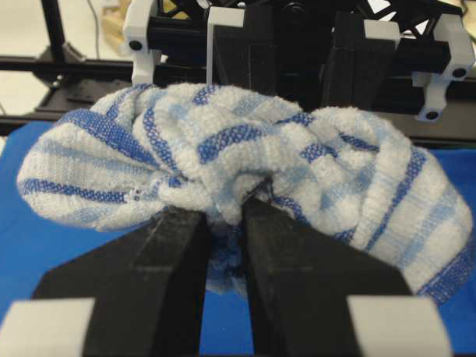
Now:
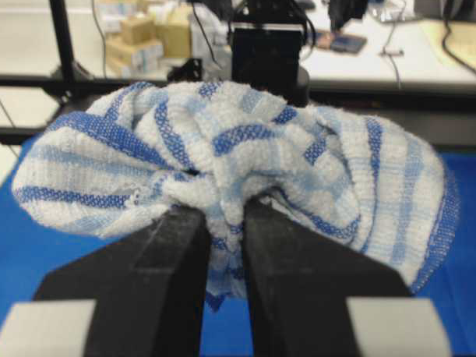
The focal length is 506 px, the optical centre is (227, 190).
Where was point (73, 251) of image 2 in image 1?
[60, 260]
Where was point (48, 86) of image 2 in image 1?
[38, 70]
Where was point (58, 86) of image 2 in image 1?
[48, 69]
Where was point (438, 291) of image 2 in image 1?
[461, 309]
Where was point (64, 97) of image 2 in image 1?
[55, 82]
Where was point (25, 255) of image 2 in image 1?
[7, 264]
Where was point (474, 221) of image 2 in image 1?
out of view
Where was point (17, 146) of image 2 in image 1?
[4, 136]
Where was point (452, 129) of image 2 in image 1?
[471, 120]
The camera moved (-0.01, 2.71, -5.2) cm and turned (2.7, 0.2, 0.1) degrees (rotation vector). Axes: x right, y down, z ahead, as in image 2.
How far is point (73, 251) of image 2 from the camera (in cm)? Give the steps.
In image 1: (60, 260)
Lens distortion: small
With the camera's turn undone = (60, 260) rotated by (-2.7, -0.2, -0.1) degrees = (57, 285)
Shift in y = 285 − 251 = 34 px
Pixels from centre = 285 − 190 = 95 px
Depth = (focal length × move down − pixels from centre × move ahead) / shift = (506 × 2.71 − 95 × (-5.2)) / 34 = (1371.26 − (-494)) / 34 = 1865.26 / 34 = 54.9 cm
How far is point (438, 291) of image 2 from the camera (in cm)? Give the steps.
In image 1: (461, 309)
Lens distortion: small
With the camera's turn undone = (461, 309) rotated by (-2.7, -0.2, -0.1) degrees = (462, 334)
Shift in y = 334 − 291 = 43 px
Pixels from centre = 334 − 190 = 144 px
Depth = (focal length × move down − pixels from centre × move ahead) / shift = (506 × 2.71 − 144 × (-5.2)) / 43 = (1371.26 − (-748.8)) / 43 = 2120.06 / 43 = 49.3 cm
